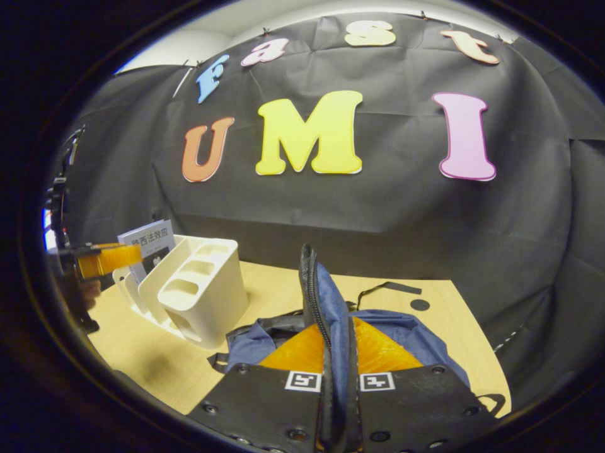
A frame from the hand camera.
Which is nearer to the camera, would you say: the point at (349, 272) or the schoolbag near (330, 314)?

The nearer one is the schoolbag near (330, 314).

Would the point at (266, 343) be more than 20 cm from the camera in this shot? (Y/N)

Y

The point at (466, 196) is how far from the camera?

I'd say 38.2 cm.

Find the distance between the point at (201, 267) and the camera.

39.7 cm or so.

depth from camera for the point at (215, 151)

Estimated at 70.8 cm.

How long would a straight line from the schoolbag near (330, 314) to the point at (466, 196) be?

50.3 cm or so.

